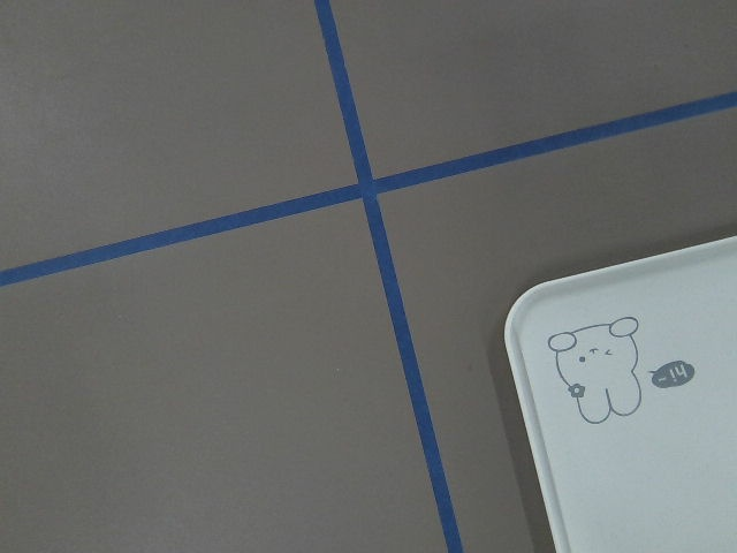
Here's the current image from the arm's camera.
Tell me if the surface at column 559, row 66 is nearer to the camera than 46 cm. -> Yes
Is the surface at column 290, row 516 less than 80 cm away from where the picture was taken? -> Yes
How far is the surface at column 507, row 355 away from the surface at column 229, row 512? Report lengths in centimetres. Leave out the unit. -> 21.0
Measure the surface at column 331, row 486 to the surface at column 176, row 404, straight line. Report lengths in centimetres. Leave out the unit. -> 11.6
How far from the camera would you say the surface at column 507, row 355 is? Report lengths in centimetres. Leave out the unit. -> 35.2
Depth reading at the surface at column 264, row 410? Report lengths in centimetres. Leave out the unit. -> 35.4
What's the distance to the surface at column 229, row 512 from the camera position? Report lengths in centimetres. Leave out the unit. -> 35.3
